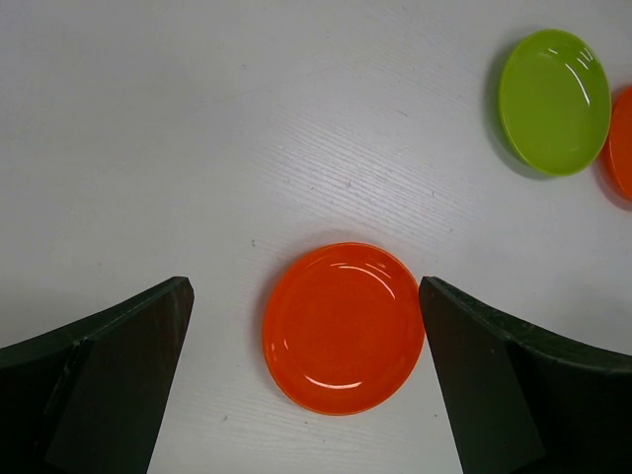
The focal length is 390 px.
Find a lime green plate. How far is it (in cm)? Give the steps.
Pixel: (556, 101)
Edge pixels: (551, 174), (560, 31)
Apparent size = sqrt((560 - 551)^2 + (174 - 31)^2) = 143 px
True size ≈ 14.6 cm
Distance = focal length * true size / apparent size = 390 * 14.6 / 143 = 39.8 cm
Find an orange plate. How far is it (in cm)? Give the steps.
Pixel: (343, 326)
Edge pixels: (329, 246), (355, 412)
Apparent size = sqrt((355 - 329)^2 + (412 - 246)^2) = 168 px
True size ≈ 14.9 cm
Distance = focal length * true size / apparent size = 390 * 14.9 / 168 = 34.6 cm
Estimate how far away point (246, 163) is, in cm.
31.6
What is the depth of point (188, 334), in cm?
30.6
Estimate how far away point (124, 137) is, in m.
0.289
